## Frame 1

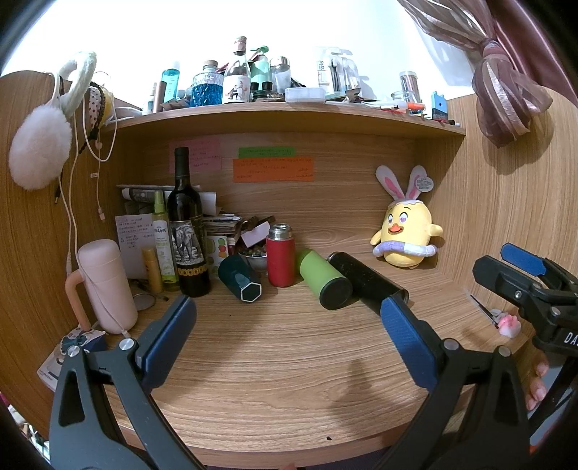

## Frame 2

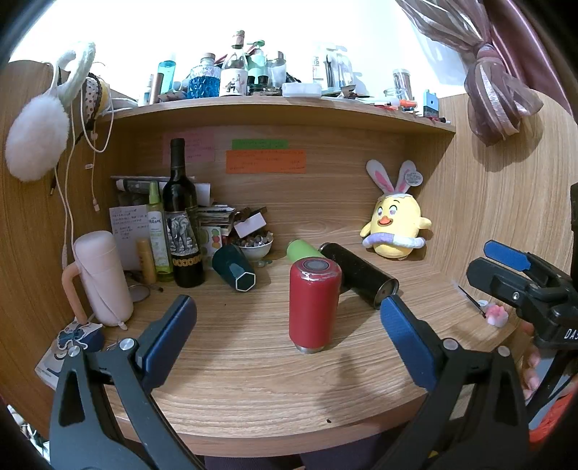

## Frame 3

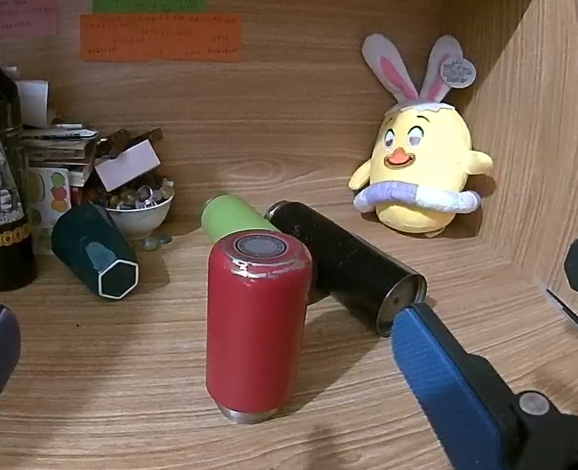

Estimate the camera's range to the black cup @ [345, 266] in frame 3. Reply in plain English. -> 41.6 cm, roughly.
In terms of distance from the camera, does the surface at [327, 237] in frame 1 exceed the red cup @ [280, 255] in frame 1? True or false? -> true
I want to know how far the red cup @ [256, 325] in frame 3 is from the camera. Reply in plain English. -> About 25.0 cm.
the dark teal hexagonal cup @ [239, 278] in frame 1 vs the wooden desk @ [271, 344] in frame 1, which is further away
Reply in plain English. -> The dark teal hexagonal cup is further away.
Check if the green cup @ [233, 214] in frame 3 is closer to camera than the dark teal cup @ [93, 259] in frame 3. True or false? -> false
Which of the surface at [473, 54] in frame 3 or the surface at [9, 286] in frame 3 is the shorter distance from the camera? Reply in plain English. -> I'd say the surface at [9, 286] in frame 3.
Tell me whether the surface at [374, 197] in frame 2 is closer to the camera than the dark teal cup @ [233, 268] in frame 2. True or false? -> false
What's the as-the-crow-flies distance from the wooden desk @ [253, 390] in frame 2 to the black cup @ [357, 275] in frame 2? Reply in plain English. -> I get 26.9 cm.
